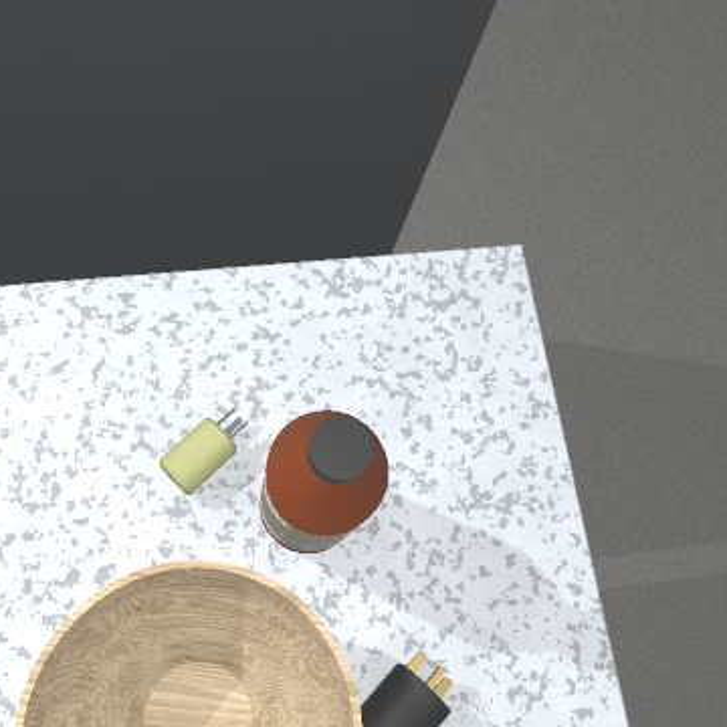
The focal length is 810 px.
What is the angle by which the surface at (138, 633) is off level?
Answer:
Around 57°.
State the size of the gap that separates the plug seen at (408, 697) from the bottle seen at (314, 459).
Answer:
Around 8 centimeters.
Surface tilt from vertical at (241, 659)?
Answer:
Around 39°.
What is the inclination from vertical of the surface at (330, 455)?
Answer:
Around 90°.
